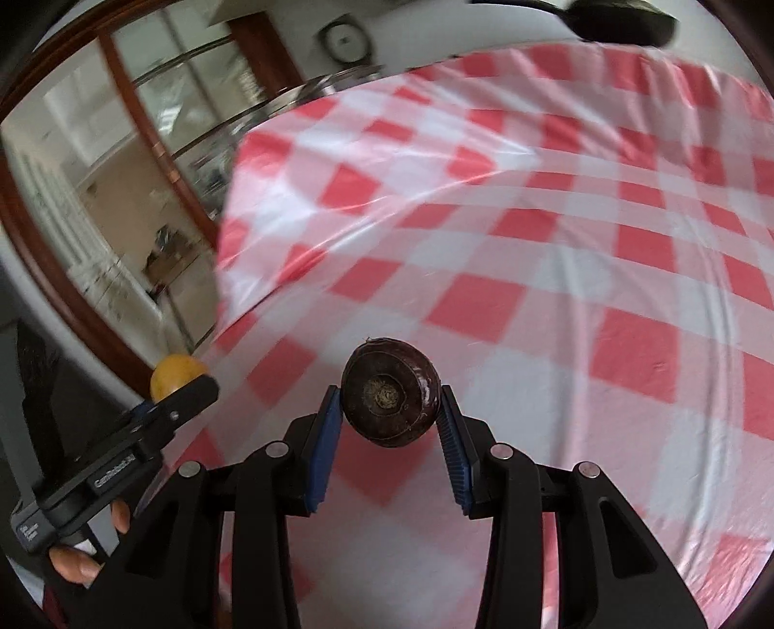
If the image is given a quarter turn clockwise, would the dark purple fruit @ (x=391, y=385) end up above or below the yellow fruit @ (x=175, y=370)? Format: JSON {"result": "below"}
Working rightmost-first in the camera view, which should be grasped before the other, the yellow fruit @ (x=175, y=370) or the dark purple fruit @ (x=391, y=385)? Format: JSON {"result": "the dark purple fruit"}
